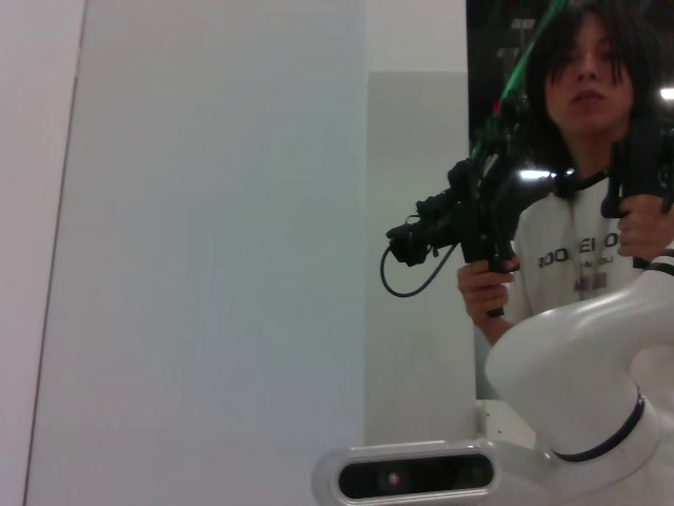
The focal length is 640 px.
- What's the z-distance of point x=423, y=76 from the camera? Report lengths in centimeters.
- Point x=423, y=76 sits about 182.5 cm away.
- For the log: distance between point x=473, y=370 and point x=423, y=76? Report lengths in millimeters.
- Somewhere around 828 mm.
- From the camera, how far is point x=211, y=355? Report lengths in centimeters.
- Maybe 74.2 cm.
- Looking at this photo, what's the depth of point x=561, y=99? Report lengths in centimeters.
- Around 108.1 cm.
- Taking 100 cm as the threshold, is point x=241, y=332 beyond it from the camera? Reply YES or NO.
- NO.
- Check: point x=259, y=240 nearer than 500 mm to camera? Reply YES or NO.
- NO.
